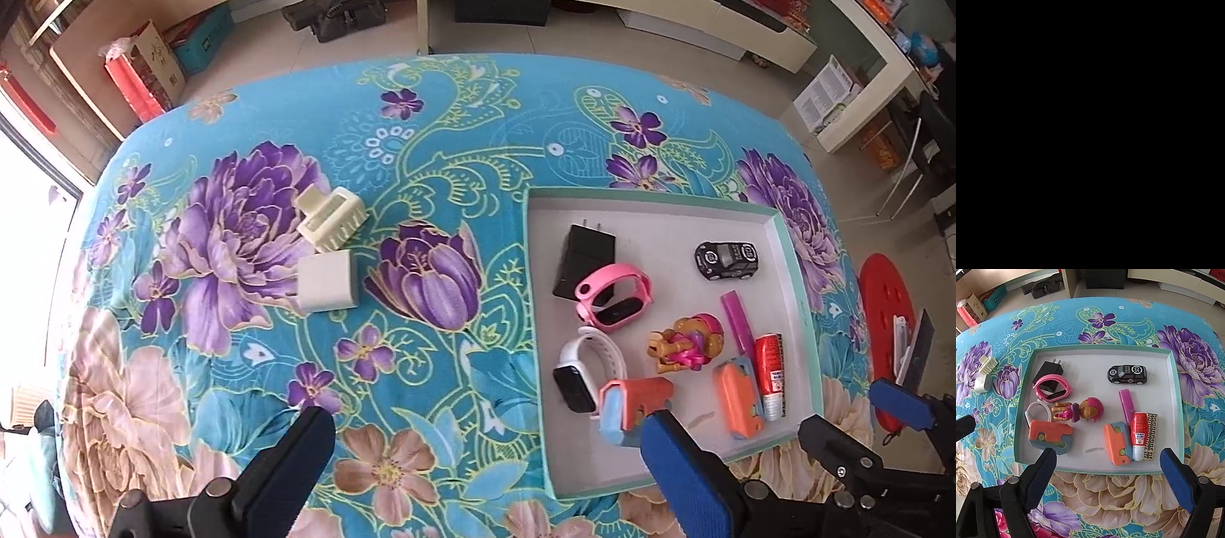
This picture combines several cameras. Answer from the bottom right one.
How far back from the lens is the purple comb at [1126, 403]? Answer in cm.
25.5 centimeters

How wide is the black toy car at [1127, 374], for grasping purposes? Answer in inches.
1.3 inches

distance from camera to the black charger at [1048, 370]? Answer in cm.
25.5 centimeters

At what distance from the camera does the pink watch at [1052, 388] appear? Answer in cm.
26.0 centimeters

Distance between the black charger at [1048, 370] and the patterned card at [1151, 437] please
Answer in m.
0.217 meters

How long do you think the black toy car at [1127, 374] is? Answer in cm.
7.1 centimeters

